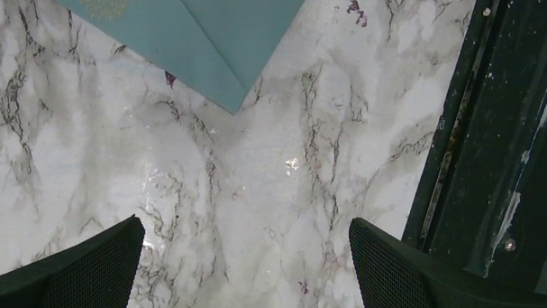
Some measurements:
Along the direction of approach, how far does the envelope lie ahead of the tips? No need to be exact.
Counting only the direction the gripper points, the envelope is ahead of the jaw tips by 150 mm.
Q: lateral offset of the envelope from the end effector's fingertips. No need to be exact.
The lateral shift required before the jaws line up with the envelope is 28 mm to the left.
